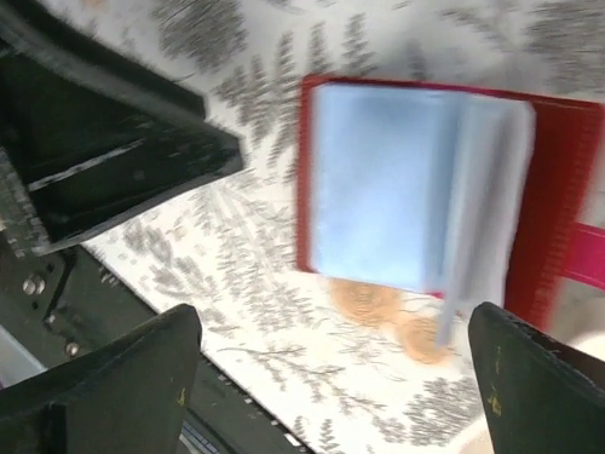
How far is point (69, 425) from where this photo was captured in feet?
0.26

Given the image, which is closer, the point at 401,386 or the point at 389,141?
the point at 389,141

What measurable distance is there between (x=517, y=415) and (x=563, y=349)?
0.71 inches

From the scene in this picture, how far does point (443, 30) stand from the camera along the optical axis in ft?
0.76

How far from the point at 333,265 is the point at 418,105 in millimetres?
91

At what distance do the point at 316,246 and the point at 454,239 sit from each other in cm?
7.1

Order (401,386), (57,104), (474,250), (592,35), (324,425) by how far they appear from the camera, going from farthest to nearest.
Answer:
(324,425)
(401,386)
(474,250)
(592,35)
(57,104)

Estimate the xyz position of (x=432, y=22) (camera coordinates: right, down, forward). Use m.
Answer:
(0.058, -0.091, 0.234)

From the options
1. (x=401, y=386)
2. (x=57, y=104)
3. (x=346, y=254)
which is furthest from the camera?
(x=401, y=386)

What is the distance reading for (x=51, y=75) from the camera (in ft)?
0.57

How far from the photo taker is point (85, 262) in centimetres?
37.0

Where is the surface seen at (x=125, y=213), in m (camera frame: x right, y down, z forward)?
(-0.064, -0.005, 0.195)

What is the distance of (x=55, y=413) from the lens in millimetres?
77

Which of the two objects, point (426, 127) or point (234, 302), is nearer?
point (426, 127)

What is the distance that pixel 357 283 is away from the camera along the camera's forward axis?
28.5 centimetres

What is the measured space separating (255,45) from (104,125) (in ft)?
0.37

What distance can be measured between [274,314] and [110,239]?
12.4cm

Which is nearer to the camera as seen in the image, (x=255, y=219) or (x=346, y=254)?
(x=346, y=254)

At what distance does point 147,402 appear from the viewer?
11.0 centimetres

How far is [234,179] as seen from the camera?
0.987ft

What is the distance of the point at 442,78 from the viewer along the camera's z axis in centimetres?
23.9

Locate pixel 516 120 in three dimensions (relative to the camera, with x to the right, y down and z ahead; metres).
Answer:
(0.086, -0.043, 0.208)

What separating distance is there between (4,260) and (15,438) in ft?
1.24
